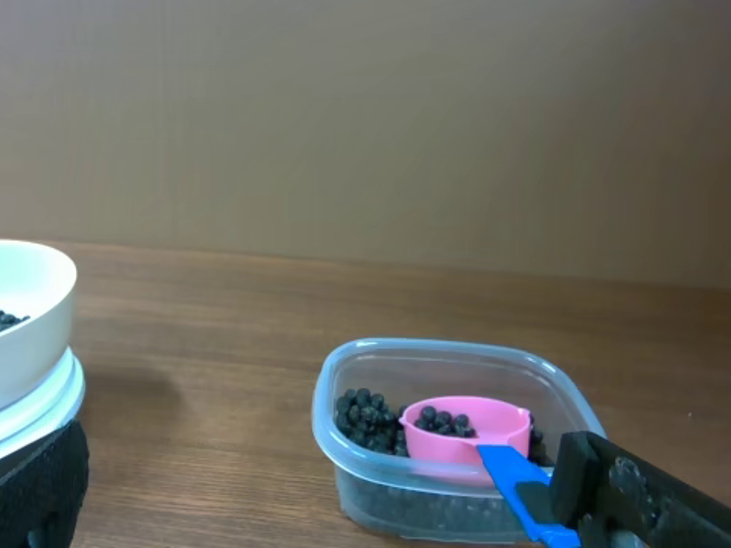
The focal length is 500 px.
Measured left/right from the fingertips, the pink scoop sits 0.108 metres right.
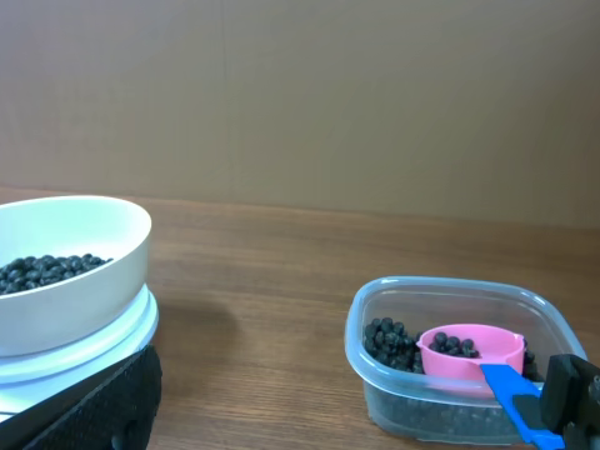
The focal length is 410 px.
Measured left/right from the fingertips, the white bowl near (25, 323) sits 0.215 metres left.
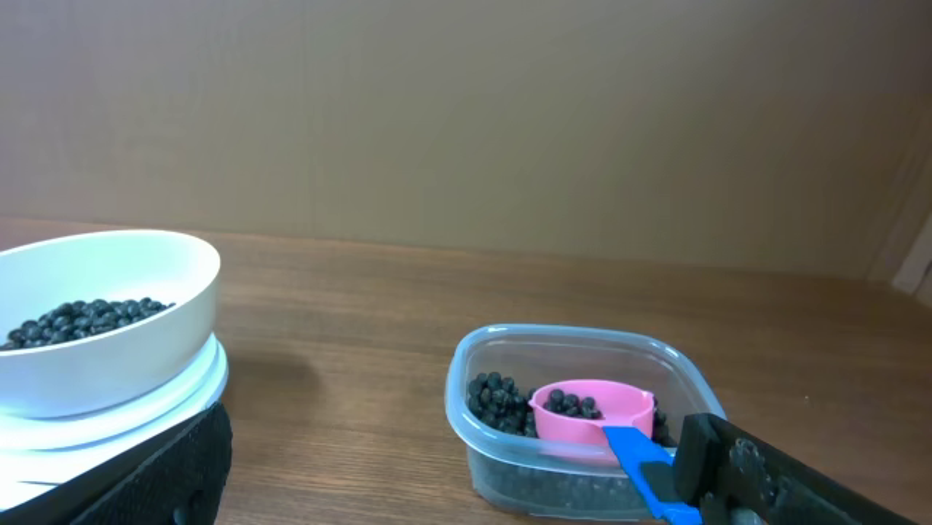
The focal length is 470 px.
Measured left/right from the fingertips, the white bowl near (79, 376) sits 0.212 metres left.
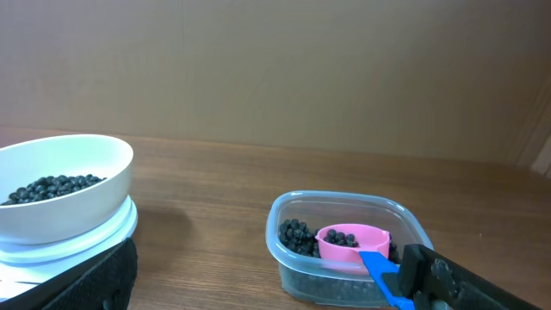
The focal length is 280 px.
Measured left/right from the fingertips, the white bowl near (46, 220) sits 0.212 metres left.
